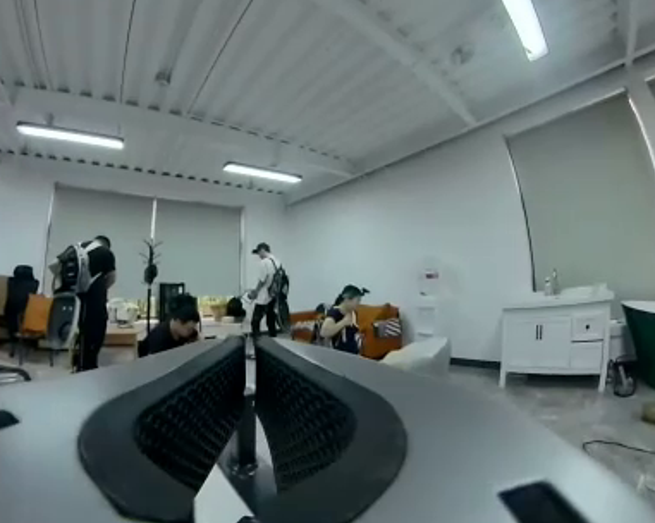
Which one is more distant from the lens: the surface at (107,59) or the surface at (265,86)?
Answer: The surface at (265,86).
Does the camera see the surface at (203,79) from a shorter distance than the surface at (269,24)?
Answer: No.
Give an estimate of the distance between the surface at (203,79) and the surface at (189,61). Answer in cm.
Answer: 25 centimeters.
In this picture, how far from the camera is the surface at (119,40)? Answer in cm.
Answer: 100 centimeters.
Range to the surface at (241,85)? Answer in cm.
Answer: 185 centimeters.
